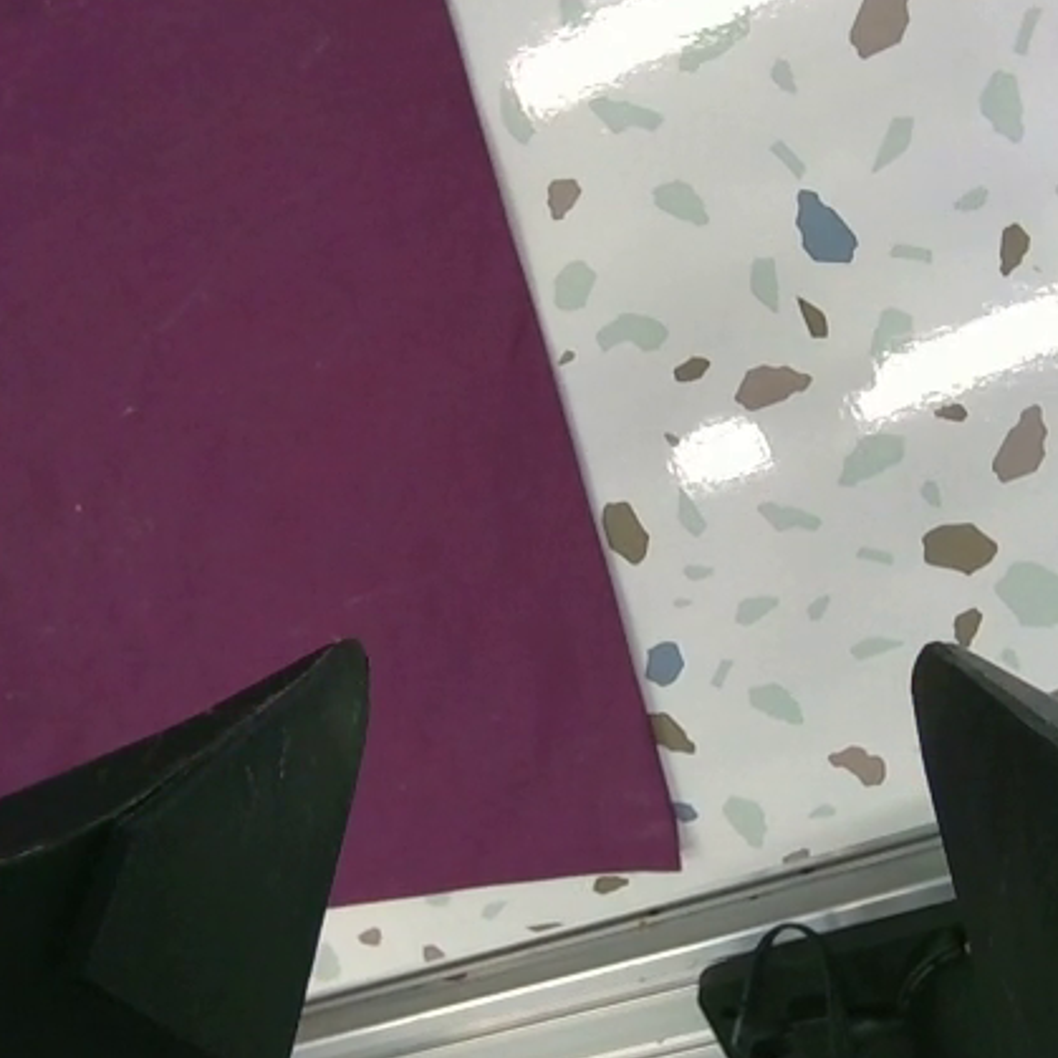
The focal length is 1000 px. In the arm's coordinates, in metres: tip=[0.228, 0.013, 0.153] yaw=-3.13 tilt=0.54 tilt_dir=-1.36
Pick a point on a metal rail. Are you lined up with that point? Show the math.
Metal rail: pixel (579, 1001)
Going straight down, the gripper lands at: (705, 439)
Offset right in the picture: about -0.045 m
Offset up in the picture: about -0.220 m
Picture right, in the arm's axes = (cos(yaw), sin(yaw)) = (cos(-3.13), sin(-3.13)) = (-1.000, -0.012)
Picture up, in the arm's axes = (-sin(yaw), cos(yaw)) = (0.012, -1.000)
Move = offset right * picture right + offset up * picture up = -0.045 * (-1.000, -0.012) + (-0.220) * (0.012, -1.000) = (0.042, 0.221) m
Goal = tip + move = (0.228, 0.013) + (0.042, 0.221) = (0.270, 0.234) m
Length of the move = sqrt(0.042^2 + 0.221^2) = 0.225 m
Lined up (within 0.02 m)? 0.225 >= 0.02, so no
